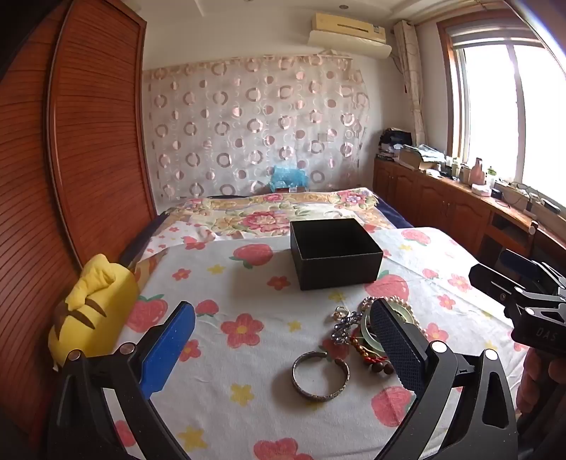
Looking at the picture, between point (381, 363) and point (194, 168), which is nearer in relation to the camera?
point (381, 363)

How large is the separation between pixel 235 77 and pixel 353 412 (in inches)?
92.23

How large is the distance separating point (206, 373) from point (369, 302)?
23.0cm

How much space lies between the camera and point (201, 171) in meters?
2.033

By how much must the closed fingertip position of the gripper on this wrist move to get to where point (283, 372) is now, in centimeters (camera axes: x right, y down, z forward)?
(0.1, 10.8, 7.5)

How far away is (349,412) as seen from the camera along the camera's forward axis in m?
0.157

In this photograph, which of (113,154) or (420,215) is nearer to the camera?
(113,154)

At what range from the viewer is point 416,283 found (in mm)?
316

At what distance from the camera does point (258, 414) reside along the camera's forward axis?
16.2cm

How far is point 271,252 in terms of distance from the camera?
0.419 m

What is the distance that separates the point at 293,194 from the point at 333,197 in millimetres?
288

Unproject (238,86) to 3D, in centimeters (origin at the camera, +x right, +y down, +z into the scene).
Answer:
(-42.6, -148.0, 168.4)

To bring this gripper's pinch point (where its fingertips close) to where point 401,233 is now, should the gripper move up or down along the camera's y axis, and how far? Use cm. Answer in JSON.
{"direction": "up", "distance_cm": 5.2}

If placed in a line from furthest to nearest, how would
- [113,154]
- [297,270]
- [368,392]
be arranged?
[113,154] → [297,270] → [368,392]

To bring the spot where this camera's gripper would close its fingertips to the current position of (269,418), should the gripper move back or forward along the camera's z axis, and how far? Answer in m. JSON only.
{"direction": "forward", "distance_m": 0.027}

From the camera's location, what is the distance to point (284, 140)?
2.026 m

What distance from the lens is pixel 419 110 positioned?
5.213 ft

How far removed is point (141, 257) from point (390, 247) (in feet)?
2.752

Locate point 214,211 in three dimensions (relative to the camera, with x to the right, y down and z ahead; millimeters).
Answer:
(-443, -192, 1356)

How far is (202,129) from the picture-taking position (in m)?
1.835

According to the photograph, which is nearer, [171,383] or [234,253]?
[171,383]

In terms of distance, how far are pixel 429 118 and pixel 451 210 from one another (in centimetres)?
113.2

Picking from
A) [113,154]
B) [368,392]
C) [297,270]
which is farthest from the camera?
[113,154]

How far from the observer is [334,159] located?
211.7 centimetres

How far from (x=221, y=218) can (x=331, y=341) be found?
115.0 centimetres

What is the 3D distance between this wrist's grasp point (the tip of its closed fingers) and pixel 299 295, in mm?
191

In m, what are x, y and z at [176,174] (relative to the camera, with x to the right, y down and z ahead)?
(-1.104, -0.683, 2.001)
